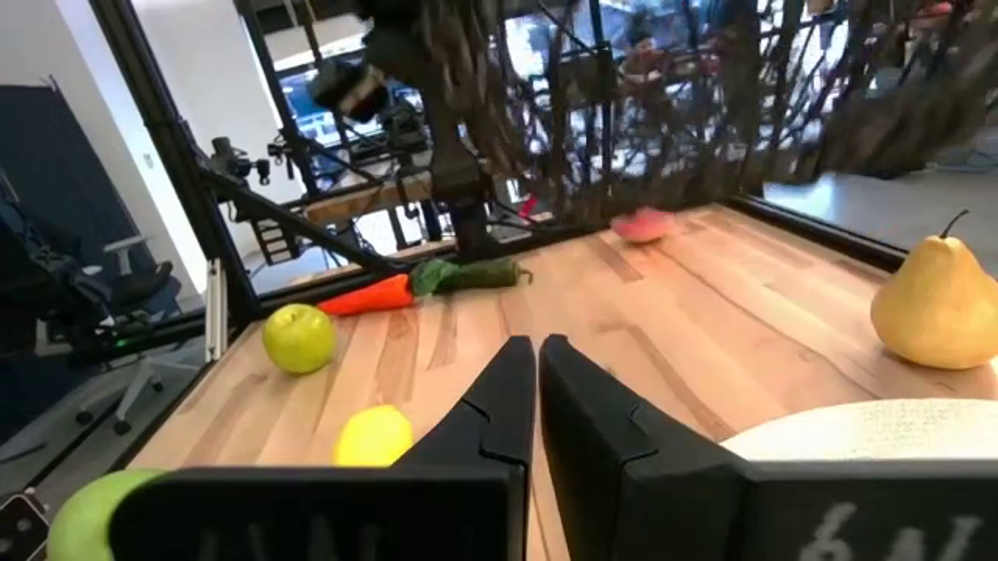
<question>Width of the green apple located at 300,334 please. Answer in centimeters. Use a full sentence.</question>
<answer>The estimated width of the green apple located at 300,334 is 7.2 cm.</answer>
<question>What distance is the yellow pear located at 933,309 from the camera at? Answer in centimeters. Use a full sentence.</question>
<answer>In this image, the depth of the yellow pear located at 933,309 is roughly 32.5 cm.</answer>
